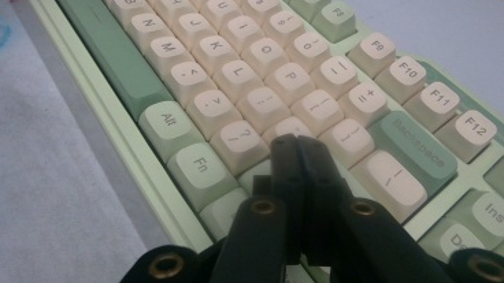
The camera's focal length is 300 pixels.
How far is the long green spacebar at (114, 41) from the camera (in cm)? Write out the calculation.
True size ≈ 1.7 cm
Endpoints: (93, 55), (127, 34)
Size in the image = √((127 - 93)² + (55 - 34)²) = 40 px
Distance = focal length · true size / size in the image = 300 · 1.7 / 40 = 12.8 cm
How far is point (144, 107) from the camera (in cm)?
11.8
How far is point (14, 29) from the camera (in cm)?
16.0
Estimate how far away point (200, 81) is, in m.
0.123
